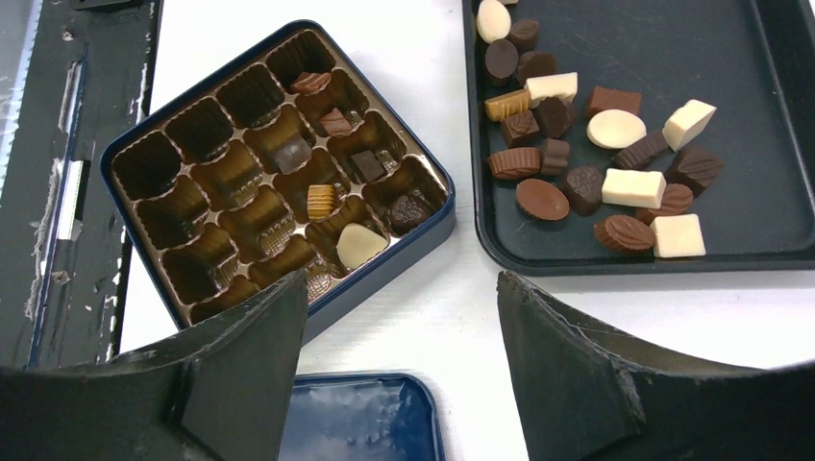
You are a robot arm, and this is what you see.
The black tray at (726, 55), compared to the dark tray at (363, 417), appears on the right side in the image.
Sliding the dark tray at (363, 417) over to the black tray at (726, 55) would move it in the image in this vertical direction: up.
